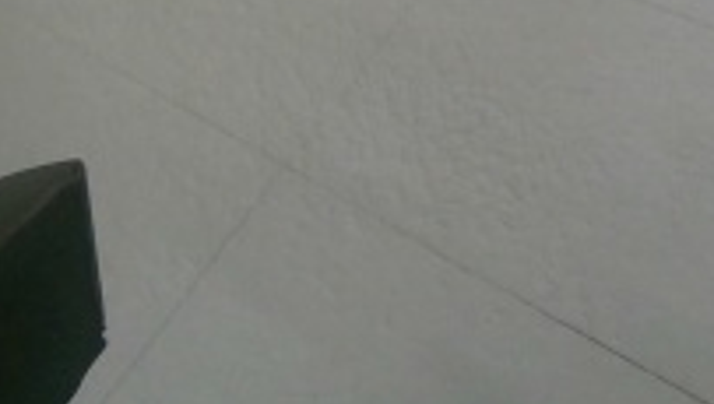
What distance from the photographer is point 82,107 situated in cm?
22.3

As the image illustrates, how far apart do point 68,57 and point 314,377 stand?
0.408 feet

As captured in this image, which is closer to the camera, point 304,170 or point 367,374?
point 367,374

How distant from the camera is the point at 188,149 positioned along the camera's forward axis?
21.1 cm

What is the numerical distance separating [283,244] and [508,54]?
0.262 feet

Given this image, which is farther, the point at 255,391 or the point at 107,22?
the point at 107,22

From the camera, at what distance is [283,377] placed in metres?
0.181

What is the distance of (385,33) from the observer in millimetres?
216

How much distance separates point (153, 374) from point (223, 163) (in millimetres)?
56

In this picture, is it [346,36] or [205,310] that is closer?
[205,310]

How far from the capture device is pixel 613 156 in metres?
0.190

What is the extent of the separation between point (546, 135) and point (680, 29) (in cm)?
5.0

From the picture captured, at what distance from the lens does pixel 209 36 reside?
0.742ft

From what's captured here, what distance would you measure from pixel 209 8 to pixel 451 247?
0.349 feet

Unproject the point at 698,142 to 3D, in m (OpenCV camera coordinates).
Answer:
(0.086, -0.015, 0.187)

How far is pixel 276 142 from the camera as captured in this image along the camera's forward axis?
8.15 inches

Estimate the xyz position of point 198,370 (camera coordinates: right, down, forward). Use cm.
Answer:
(-3.7, 3.9, 18.5)

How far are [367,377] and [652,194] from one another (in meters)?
0.081

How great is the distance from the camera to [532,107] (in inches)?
7.84

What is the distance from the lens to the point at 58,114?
0.732ft

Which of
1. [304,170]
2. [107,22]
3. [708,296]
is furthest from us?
[107,22]

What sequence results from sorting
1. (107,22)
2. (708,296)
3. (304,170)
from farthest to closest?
1. (107,22)
2. (304,170)
3. (708,296)

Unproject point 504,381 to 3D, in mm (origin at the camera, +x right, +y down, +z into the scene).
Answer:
(33, 40, 172)
